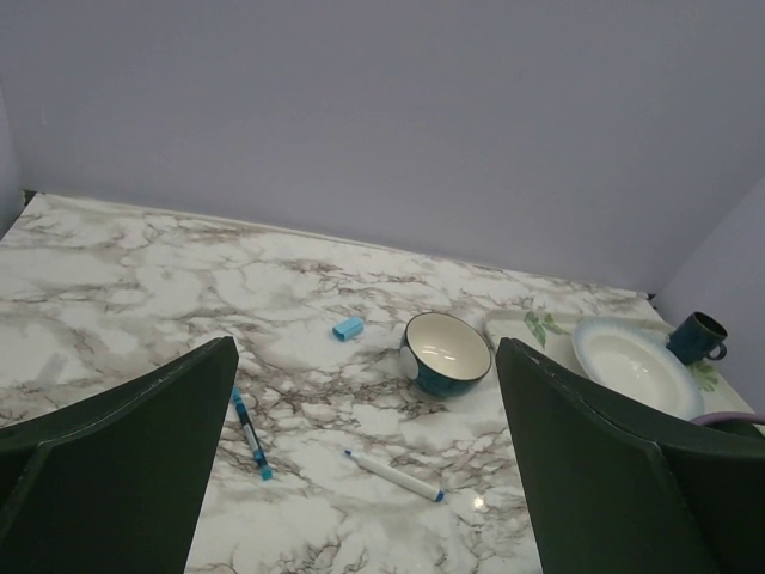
Would a coin placed midway between the white pen at column 380, row 469 and the blue pen at column 258, row 455 be on the left of the blue pen at column 258, row 455 in the photo?
=> No
If the robot exchanged the positions of the white pen at column 380, row 469 and the blue pen at column 258, row 455, would the white pen at column 380, row 469 appear on the left or right of the blue pen at column 258, row 455?
=> Left
